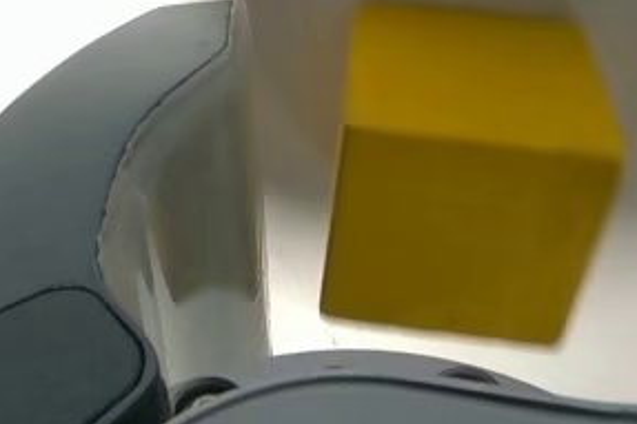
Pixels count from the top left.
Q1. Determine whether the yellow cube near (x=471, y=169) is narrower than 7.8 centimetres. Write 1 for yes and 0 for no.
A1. 1

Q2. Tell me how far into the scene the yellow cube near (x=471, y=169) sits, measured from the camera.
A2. About 0.125 metres

